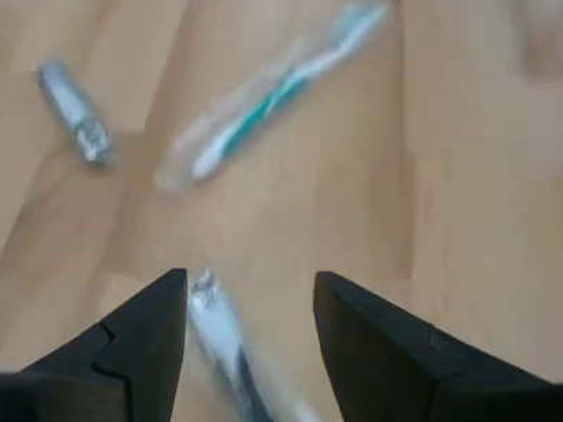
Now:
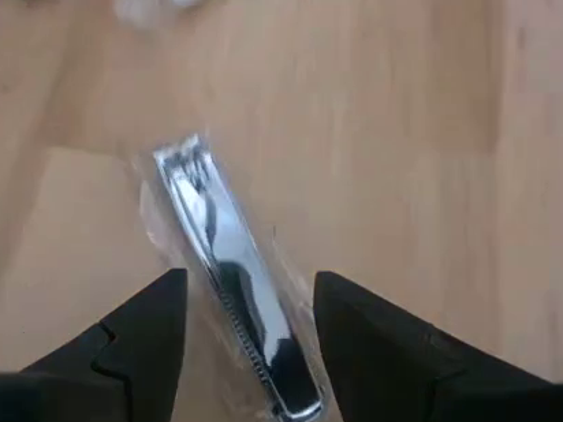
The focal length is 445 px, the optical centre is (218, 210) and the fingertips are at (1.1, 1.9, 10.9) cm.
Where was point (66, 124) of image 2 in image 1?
[121, 258]
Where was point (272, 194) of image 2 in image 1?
[260, 317]
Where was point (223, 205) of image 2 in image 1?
[226, 320]
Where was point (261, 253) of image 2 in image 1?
[252, 356]
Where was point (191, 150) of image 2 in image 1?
[205, 283]
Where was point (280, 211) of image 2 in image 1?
[266, 328]
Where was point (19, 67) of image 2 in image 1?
[88, 218]
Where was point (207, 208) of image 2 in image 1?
[214, 322]
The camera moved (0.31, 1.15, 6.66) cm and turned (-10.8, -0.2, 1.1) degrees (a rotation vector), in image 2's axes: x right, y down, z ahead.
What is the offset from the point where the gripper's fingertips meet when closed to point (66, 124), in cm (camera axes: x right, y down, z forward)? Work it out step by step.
In image 1: (121, 258)
Lens distortion: small
Corrected for the turn = (121, 258) rotated by (10.8, 0.2, -1.1) degrees = (123, 176)
Disparity in x = 123 − 66 = 57 px
Pixels from centre = 123 − 218 = -95 px
Depth = (focal length × move right − pixels from centre × move ahead) ÷ disparity = (445 × 0.31 − (-95) × 6.66) ÷ 57 = (137.95 − (-632.7)) ÷ 57 = 770.65 ÷ 57 = 13.5 cm
Right of the camera = (x − centre x) × depth ÷ focal length = (66 − 218) × 13.5 ÷ 445 = -4.6 cm
Down from the camera = (y − centre y) × depth ÷ focal length = (124 − 210) × 13.5 ÷ 445 = -2.6 cm
Offset = (right, down, depth) − fingertips = (-4.6, -2.6, 13.5) − (1.1, 1.9, 10.9) = (-5.7, -4.5, 2.6) cm
Would closing now pinch that exact spot? no
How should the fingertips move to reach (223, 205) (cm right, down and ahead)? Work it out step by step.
In image 1: (226, 320)
Lens distortion: small
Corrected for the turn = (226, 320) rotated by (10.8, 0.2, -1.1) degrees = (229, 234)
Disparity in y = 234 − 205 = 29 px
Pixels from centre = 234 − 210 = 24 px
Depth = (focal length × move down − pixels from centre × move ahead) ÷ disparity = (445 × 1.15 − 24 × 6.66) ÷ 29 = (511.75 − 159.84) ÷ 29 = 351.91 ÷ 29 = 12.1 cm
Right of the camera = (x − centre x) × depth ÷ focal length = (223 − 218) × 12.1 ÷ 445 = 0.1 cm
Down from the camera = (y − centre y) × depth ÷ focal length = (205 − 210) × 12.1 ÷ 445 = -0.1 cm
Offset = (right, down, depth) − fingertips = (0.1, -0.1, 12.1) − (1.1, 1.9, 10.9) = (-1.0, -2.0, 1.2) cm
Would closing now pinch that exact spot? no
